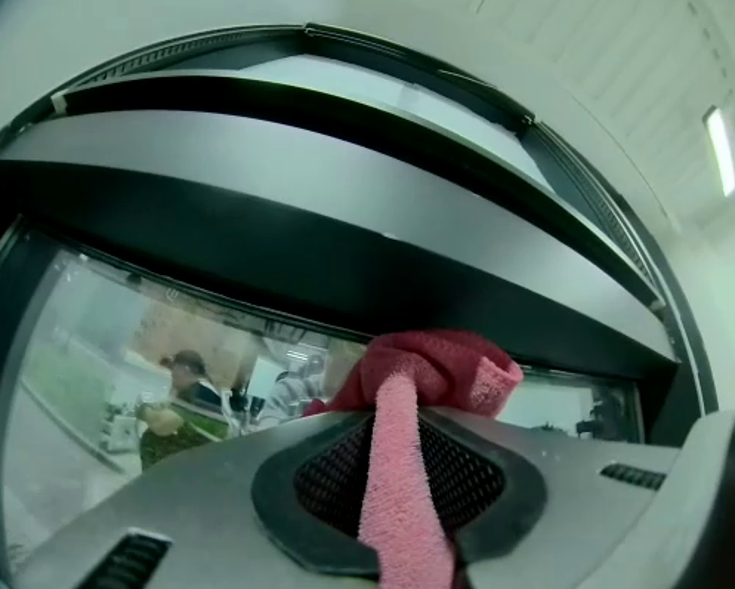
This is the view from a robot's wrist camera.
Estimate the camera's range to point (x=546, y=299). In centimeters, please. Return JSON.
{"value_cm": 8}

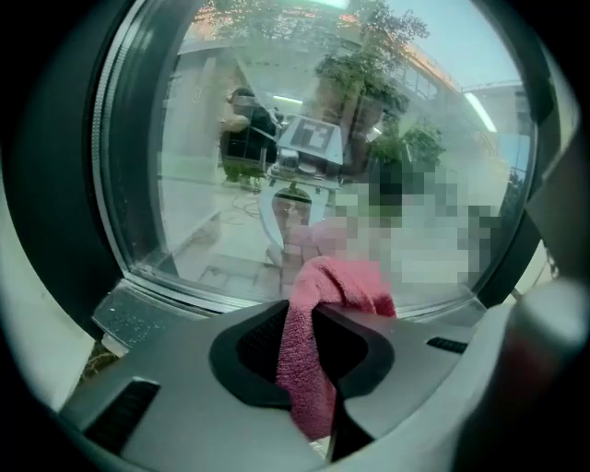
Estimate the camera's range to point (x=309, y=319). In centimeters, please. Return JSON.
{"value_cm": 9}

